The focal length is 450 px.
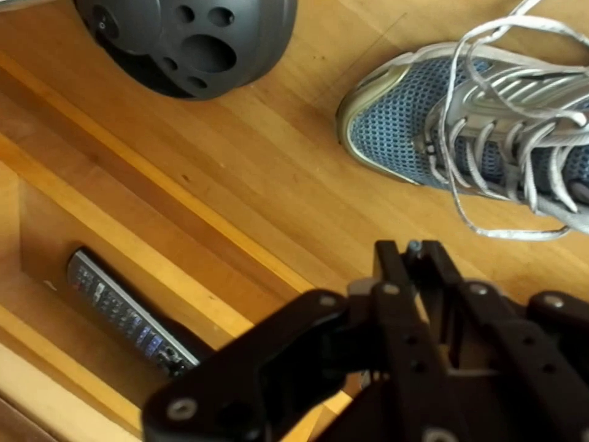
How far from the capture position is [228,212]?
50.8 centimetres

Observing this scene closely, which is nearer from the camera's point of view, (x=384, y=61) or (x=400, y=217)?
(x=384, y=61)

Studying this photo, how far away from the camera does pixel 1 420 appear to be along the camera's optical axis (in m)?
0.346

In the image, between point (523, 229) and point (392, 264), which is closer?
point (392, 264)

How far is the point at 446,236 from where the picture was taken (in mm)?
391

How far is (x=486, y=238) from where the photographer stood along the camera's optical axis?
1.224 ft

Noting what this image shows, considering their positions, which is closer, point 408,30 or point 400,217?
point 408,30

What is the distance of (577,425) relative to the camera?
2.70 inches

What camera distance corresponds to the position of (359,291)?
0.136 metres

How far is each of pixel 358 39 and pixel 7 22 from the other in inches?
15.73

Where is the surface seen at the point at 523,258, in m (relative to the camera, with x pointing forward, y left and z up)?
(0.367, -0.193, -0.032)

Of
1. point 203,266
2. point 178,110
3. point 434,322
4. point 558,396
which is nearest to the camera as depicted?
point 558,396

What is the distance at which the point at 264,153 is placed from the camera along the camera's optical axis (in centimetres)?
43.7

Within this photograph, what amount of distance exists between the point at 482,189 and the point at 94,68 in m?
0.412

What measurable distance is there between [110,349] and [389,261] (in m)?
0.358

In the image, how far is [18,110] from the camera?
54.7cm

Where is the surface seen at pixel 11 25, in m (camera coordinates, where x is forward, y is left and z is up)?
(0.503, 0.300, 0.209)

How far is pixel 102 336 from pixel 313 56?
1.030ft

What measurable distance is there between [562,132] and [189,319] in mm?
271

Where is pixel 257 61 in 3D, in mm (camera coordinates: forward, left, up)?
(336, 27, 118)

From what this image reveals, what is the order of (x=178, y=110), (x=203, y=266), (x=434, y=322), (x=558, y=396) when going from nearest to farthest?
1. (x=558, y=396)
2. (x=434, y=322)
3. (x=178, y=110)
4. (x=203, y=266)

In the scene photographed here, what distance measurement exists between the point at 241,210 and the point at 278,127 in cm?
12.0

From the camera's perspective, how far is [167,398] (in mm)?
88
